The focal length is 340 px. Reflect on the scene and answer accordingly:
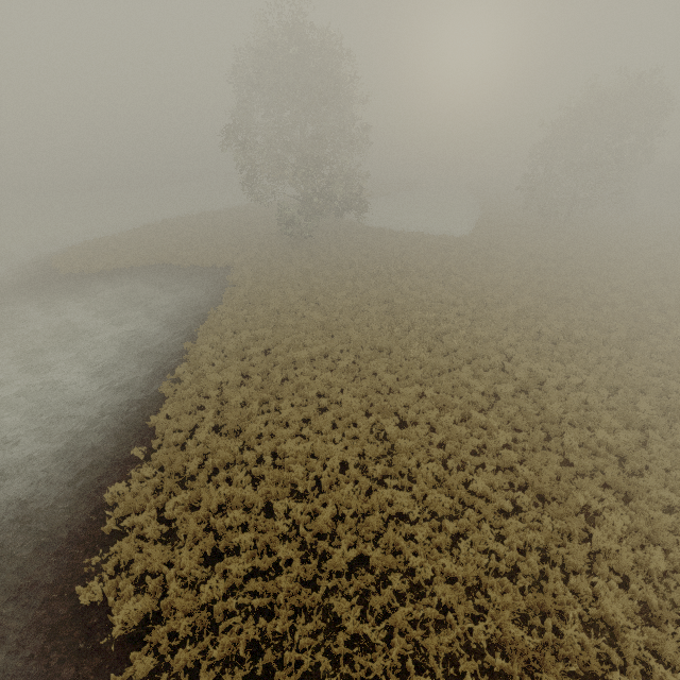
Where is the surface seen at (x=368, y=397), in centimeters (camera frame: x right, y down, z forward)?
(123, 253, 1486)

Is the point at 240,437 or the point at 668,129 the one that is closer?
the point at 240,437

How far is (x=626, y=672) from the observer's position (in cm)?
732

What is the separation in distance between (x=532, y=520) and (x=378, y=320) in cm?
1275

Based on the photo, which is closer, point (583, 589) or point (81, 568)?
point (583, 589)

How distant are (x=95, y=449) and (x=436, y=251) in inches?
1154

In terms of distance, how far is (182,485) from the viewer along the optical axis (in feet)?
37.4

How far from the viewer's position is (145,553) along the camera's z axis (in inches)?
367

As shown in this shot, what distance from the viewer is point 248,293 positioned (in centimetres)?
2439

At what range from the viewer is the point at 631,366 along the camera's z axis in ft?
53.2

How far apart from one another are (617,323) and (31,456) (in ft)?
94.0

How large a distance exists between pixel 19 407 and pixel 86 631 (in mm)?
11281

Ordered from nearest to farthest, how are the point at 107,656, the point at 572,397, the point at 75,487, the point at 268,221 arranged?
the point at 107,656 → the point at 75,487 → the point at 572,397 → the point at 268,221

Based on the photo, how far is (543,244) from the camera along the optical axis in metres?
34.0

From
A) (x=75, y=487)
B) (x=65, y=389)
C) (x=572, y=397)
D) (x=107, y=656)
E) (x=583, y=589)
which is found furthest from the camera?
(x=65, y=389)

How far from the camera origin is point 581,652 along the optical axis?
7.10 metres

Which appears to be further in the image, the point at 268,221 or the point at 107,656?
the point at 268,221
